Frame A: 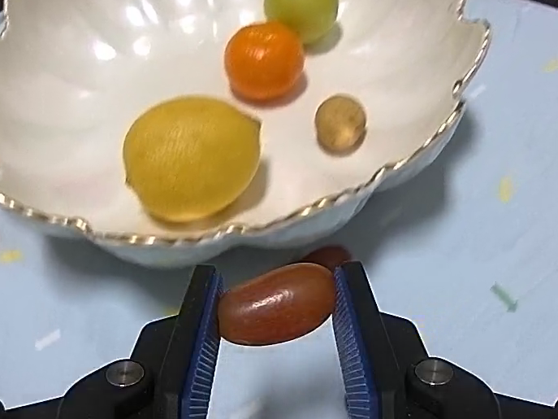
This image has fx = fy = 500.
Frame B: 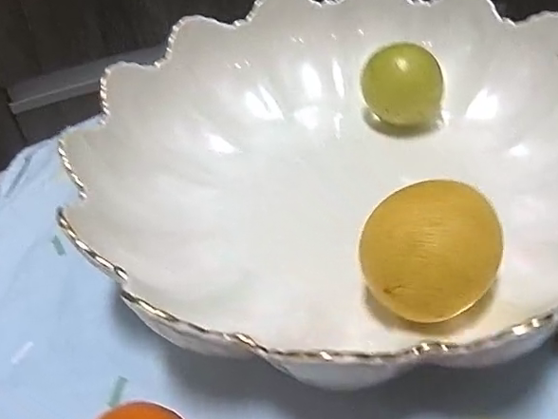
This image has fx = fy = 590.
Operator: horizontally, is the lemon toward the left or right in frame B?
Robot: right
